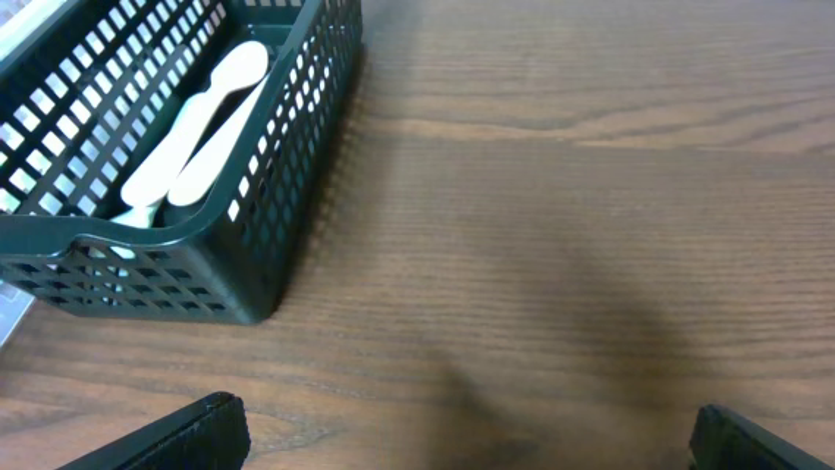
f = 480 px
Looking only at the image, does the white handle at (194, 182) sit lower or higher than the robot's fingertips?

Higher

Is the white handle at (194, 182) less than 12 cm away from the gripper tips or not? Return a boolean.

False

